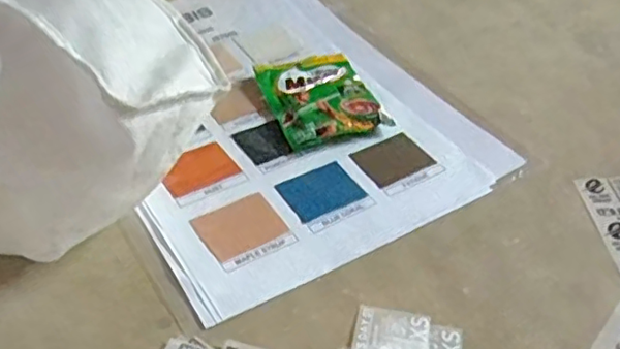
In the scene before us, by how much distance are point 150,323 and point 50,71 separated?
0.464 feet

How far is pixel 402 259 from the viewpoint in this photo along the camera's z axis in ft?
1.24

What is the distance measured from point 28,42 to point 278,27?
30.5 centimetres

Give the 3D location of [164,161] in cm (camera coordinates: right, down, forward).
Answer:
(-7.7, -0.7, 33.2)

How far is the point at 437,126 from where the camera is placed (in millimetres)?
475

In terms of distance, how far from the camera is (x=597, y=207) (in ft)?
1.36

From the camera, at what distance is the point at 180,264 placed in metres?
0.37

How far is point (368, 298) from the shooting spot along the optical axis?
0.36 m

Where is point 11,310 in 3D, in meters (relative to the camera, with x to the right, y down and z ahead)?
(-0.166, 0.076, 0.348)

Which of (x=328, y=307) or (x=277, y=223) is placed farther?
(x=277, y=223)

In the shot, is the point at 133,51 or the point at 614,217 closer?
the point at 133,51

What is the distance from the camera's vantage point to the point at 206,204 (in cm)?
40.7

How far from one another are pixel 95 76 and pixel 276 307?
157 millimetres

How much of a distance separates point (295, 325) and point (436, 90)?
26.0 centimetres

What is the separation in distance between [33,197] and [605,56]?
0.48 m

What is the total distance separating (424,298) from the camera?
356 mm

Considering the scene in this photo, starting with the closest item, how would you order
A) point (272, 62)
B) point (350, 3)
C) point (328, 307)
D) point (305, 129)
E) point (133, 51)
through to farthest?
point (133, 51), point (328, 307), point (305, 129), point (272, 62), point (350, 3)

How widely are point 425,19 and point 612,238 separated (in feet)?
0.95

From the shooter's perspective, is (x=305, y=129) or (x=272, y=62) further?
(x=272, y=62)

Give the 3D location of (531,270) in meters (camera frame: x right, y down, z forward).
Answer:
(0.136, 0.058, 0.375)

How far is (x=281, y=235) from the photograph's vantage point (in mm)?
390

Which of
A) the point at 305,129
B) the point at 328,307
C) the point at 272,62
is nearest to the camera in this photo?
the point at 328,307

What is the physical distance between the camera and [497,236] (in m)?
0.39
